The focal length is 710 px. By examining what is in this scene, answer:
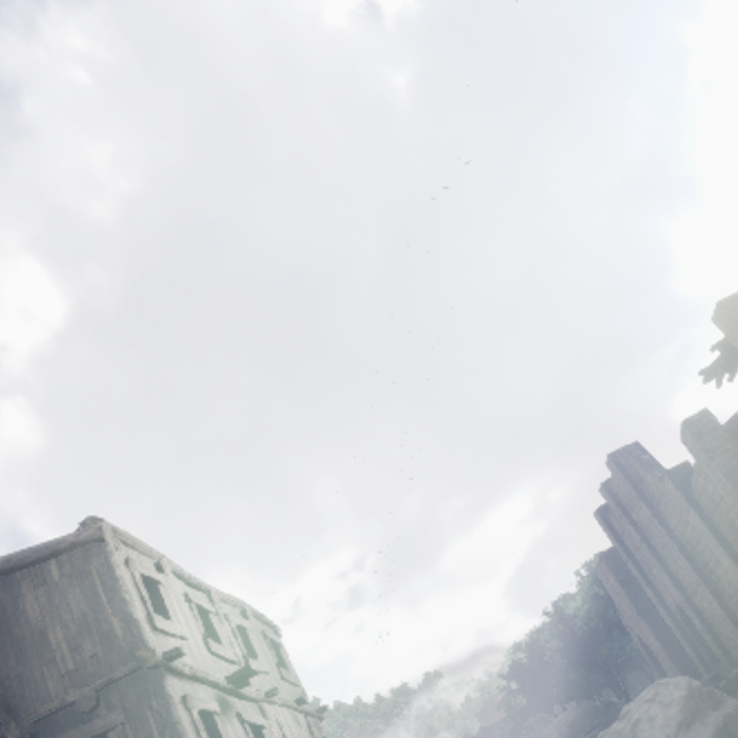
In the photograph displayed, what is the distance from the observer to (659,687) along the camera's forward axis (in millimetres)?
24691

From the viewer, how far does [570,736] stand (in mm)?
67104

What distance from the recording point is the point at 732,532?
27.8m

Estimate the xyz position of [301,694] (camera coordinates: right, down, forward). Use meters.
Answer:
(-1.74, 8.85, 18.90)

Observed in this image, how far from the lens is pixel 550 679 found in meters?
72.6

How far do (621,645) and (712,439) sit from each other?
37648 millimetres

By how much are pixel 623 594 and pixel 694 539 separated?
712 inches

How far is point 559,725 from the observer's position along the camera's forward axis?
68889 mm

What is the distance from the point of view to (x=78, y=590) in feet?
40.2

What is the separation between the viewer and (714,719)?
2170 centimetres

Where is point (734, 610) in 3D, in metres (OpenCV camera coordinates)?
(17.69, 11.71, 31.25)

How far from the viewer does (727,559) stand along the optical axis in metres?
28.6

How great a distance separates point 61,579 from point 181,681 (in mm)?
2651

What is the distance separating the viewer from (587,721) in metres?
66.7

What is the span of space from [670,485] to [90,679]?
1060 inches

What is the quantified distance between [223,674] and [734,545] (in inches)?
919

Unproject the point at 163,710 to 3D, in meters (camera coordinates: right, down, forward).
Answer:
(-3.02, 5.17, 10.81)
